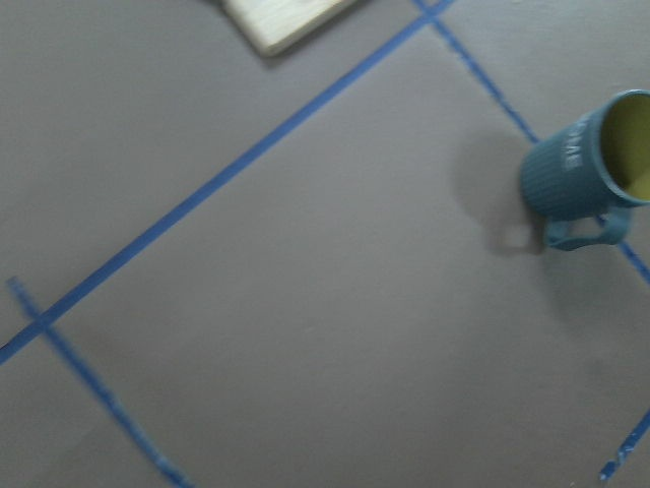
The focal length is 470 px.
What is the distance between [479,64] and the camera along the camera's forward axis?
1.397 feet

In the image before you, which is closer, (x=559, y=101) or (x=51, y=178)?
(x=51, y=178)

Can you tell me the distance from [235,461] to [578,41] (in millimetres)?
477

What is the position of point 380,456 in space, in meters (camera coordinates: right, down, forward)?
(0.042, 0.162, 0.364)

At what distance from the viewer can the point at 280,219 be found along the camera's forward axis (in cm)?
37.7

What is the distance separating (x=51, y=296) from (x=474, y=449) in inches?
13.53

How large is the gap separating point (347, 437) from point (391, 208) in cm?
18.4

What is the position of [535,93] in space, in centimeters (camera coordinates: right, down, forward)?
(19.2, -14.0, 43.1)

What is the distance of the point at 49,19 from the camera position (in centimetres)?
37.0

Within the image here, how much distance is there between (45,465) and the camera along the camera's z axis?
32.6 centimetres

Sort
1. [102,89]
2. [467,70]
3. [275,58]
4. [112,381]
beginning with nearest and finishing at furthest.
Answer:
1. [112,381]
2. [102,89]
3. [275,58]
4. [467,70]

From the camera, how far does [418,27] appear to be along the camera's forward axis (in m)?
0.421

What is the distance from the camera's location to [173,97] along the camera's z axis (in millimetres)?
376

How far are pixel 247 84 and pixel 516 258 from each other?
0.884 feet

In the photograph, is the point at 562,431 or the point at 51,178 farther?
the point at 562,431

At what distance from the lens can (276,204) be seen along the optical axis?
0.378 metres

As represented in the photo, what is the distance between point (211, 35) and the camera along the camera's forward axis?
388mm

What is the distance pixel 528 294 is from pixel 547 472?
0.145m

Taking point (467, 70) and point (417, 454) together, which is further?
point (467, 70)

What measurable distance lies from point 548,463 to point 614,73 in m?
0.360

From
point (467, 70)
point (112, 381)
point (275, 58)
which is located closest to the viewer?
point (112, 381)

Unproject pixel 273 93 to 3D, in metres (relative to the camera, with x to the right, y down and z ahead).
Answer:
(-0.043, -0.127, 0.390)

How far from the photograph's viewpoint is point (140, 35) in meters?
0.379
